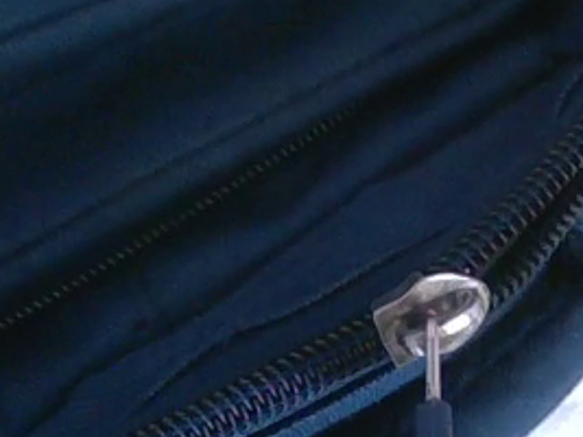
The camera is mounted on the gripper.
Could you estimate how far the metal slider at column 431, row 309 is from the camera? approx. 10.7 cm
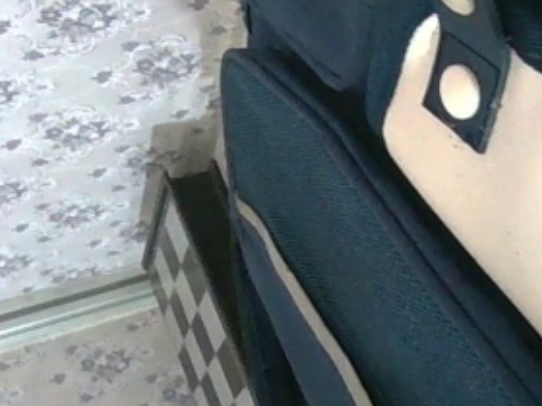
Could you estimate how far the point at column 101, row 202 is from the camera? approx. 68.1 cm
